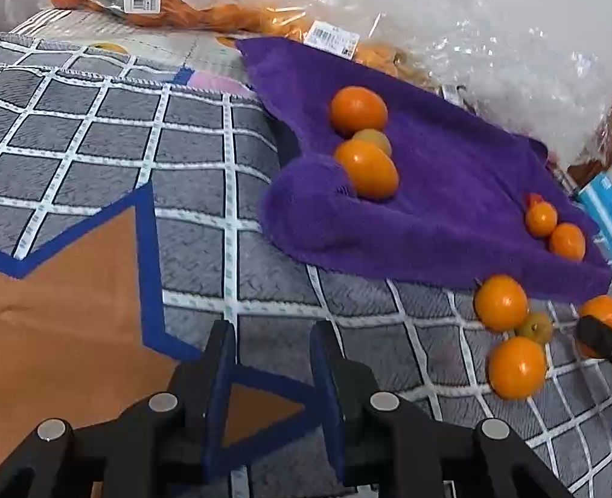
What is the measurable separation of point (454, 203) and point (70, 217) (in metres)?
0.252

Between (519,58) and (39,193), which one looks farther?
(519,58)

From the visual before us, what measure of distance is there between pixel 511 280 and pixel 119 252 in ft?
0.662

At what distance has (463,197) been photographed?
11.07 inches

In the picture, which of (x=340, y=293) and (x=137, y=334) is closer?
(x=137, y=334)

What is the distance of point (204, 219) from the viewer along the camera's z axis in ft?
0.511

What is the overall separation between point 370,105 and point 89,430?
238mm

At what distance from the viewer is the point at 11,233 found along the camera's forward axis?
11.3 cm

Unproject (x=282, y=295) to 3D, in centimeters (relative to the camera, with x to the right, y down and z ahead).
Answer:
(-1.0, 1.9, 15.0)

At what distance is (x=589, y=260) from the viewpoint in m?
0.292

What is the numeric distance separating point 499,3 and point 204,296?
0.583 metres

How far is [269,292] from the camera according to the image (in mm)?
148

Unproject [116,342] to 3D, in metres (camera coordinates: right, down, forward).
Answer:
(-0.063, 0.032, 0.110)

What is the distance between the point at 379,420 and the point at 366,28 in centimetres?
42.4

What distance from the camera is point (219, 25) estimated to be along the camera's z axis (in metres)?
0.334

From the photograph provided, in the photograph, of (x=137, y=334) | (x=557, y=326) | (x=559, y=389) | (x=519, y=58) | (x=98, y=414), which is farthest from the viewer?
(x=519, y=58)

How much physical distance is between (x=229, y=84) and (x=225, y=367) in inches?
8.91

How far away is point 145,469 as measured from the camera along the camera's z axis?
2.19 inches

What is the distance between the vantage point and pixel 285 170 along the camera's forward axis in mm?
157

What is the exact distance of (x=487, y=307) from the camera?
0.189 m

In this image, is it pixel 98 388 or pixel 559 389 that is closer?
pixel 98 388

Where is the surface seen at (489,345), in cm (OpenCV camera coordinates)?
(10.4, 5.4, 18.7)

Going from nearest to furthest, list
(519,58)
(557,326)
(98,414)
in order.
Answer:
(98,414) → (557,326) → (519,58)
